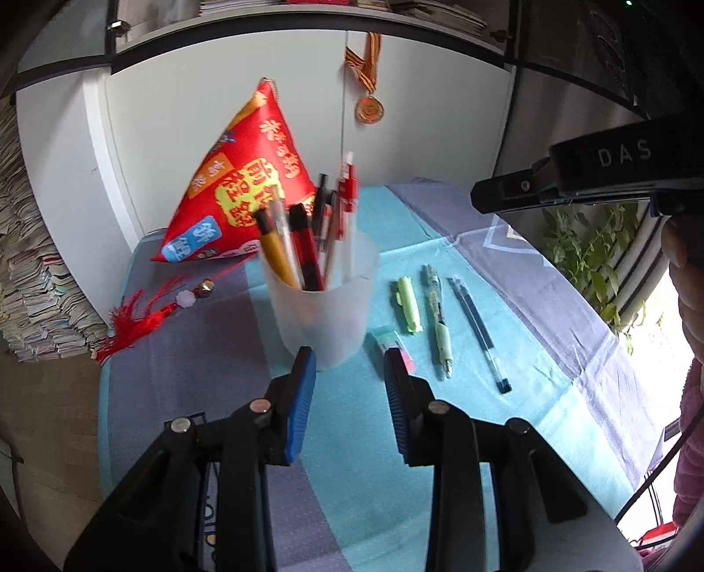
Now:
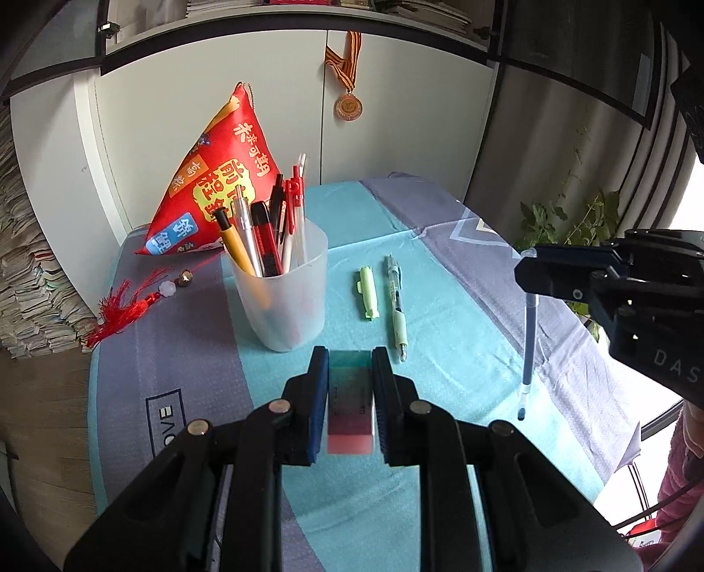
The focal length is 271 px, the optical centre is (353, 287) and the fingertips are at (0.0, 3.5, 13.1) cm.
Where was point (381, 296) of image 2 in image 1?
[422, 308]
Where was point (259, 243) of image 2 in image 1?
[298, 250]
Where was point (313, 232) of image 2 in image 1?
[360, 239]
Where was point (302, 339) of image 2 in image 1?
[342, 357]
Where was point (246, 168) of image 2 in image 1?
[274, 168]
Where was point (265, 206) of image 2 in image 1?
[306, 209]
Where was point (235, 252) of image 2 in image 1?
[274, 259]
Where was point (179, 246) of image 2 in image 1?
[199, 253]
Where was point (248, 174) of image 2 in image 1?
[277, 174]
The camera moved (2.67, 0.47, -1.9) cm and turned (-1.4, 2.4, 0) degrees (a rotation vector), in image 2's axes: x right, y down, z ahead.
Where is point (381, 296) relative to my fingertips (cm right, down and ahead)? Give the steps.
Same point in image 1: (422, 308)
Lens distortion: small
With the camera's turn undone = (422, 308) rotated by (1.4, -2.4, 0) degrees = (410, 301)
Disparity in x = 410 - 381 = 29 px
Pixels from centre = 410 - 353 = 57 px
Depth = (focal length × move right - pixels from centre × move ahead) / disparity = (271 × 2.67 - 57 × (-1.9)) / 29 = (723.57 - (-108.3)) / 29 = 831.87 / 29 = 28.7 cm
Right of the camera = (x - centre x) × depth / focal length = (381 - 353) × 28.7 / 271 = 3.0 cm
Down from the camera = (y - centre y) × depth / focal length = (296 - 287) × 28.7 / 271 = 1.0 cm
From the fingertips = (right, down, depth) - fingertips = (3.0, 1.0, 28.7) - (0.0, 3.5, 13.1) = (3.0, -2.5, 15.6) cm
Would closing now pinch that exact spot? no
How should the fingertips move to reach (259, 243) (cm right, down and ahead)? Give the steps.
Same point in image 1: (298, 250)
Lens distortion: too large to triangulate
Estimated depth ≈ 19.4 cm
Right of the camera ≈ -7.1 cm
Down from the camera ≈ -3.3 cm
From the fingertips = (right, down, depth) - fingertips = (-7.1, -3.3, 19.4) - (0.0, 3.5, 13.1) = (-7.1, -6.8, 6.3) cm
Would closing now pinch that exact spot? no
